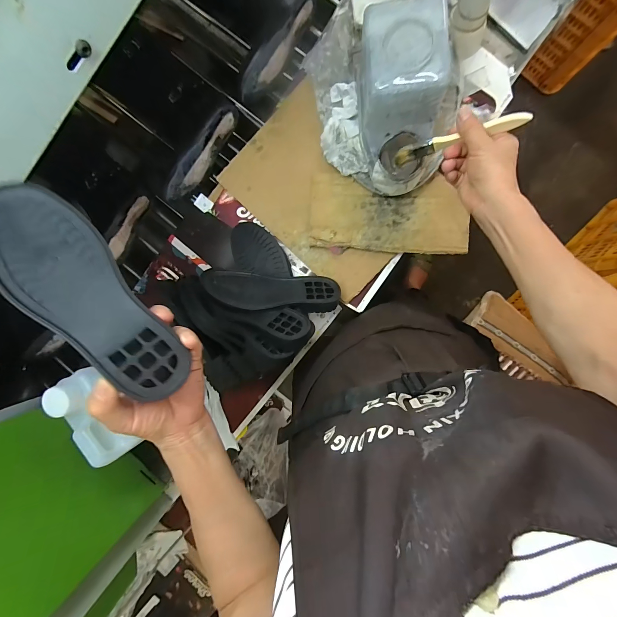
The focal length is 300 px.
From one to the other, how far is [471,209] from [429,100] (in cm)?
15.1

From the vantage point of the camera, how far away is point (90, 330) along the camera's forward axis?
0.24 meters

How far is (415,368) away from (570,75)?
58.65 inches

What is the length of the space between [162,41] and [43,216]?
1.751 feet

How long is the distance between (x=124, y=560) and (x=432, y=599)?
562 mm

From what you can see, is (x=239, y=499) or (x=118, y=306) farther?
(x=239, y=499)

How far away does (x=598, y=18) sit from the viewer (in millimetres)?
906

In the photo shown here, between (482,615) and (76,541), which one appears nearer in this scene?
(482,615)

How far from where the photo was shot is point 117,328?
24.8cm

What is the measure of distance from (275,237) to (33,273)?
336 mm

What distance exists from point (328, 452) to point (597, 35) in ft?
4.94

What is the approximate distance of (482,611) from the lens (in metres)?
0.12

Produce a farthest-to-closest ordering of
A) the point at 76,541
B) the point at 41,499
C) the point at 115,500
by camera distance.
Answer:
the point at 115,500 → the point at 76,541 → the point at 41,499

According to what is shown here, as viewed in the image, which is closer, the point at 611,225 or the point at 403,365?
the point at 403,365

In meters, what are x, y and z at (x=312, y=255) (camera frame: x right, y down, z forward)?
(0.006, -0.091, 0.507)

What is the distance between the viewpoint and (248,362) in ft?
1.59

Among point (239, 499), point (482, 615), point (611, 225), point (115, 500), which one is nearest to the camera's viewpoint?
point (482, 615)

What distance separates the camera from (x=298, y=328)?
429 millimetres

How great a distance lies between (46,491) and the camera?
384 mm

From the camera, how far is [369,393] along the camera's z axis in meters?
0.32

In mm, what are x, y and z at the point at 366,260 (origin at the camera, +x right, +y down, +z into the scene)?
(99, -82, 505)

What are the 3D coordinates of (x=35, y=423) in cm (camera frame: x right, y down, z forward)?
(-36.5, 15.4, 39.6)

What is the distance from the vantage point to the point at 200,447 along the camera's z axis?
1.010 feet
